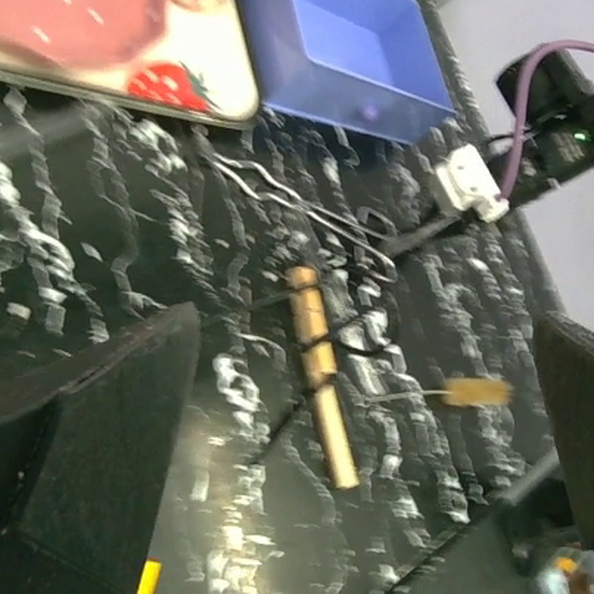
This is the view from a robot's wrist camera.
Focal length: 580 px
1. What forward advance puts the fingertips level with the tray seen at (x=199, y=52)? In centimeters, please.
About 37.6cm.
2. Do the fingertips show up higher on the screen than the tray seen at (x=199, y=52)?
No.
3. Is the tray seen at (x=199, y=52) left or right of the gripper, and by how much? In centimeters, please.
15.4cm left, approximately.
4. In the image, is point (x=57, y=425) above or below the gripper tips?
Point (x=57, y=425) appears below the gripper tips in the image.
